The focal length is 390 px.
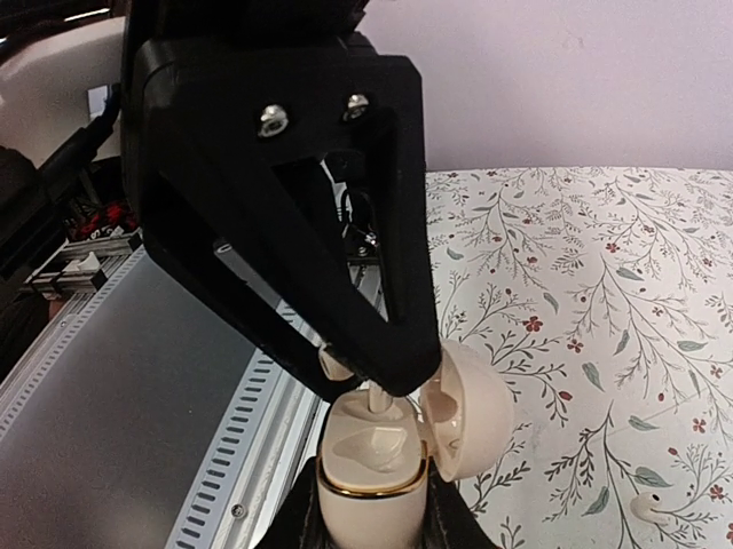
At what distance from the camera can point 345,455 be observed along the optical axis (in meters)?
0.07

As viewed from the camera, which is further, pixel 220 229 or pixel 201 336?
pixel 201 336

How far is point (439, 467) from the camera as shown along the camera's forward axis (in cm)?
7.3

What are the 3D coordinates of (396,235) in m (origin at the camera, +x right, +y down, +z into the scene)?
(0.007, -0.009, 0.090)

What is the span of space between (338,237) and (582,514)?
0.23 metres

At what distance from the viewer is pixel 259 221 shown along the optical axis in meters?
0.07

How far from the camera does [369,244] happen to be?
471 mm

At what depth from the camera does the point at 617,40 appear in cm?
46.7

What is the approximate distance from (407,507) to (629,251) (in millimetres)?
443

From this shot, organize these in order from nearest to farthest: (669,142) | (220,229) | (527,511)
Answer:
(220,229)
(527,511)
(669,142)

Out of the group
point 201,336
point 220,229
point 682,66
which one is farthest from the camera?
point 682,66

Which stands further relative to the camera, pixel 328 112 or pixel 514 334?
pixel 514 334

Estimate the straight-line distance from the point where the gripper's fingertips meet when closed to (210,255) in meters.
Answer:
0.07

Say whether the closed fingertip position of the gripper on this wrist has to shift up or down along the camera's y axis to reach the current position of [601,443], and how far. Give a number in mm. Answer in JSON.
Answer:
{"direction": "down", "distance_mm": 72}

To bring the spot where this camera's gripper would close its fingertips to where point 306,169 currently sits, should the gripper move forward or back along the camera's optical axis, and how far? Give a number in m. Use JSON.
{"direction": "forward", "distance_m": 0.037}

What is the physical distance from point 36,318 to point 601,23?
1.14 metres

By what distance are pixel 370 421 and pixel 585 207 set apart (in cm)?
49.5

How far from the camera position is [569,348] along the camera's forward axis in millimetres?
304

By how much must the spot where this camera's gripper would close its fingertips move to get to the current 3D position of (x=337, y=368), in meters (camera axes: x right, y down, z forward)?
(-0.010, -0.024, 0.019)

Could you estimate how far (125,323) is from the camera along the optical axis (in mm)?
463

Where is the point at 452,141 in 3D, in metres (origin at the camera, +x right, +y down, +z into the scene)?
(0.150, -0.231, 0.652)

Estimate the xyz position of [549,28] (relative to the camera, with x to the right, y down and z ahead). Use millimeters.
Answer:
(288, -388, 491)

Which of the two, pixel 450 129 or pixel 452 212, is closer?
pixel 452 212

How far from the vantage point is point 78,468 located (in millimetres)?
283

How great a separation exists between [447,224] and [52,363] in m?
0.59

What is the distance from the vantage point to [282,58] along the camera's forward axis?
6.9 cm

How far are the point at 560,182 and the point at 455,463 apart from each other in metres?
0.57
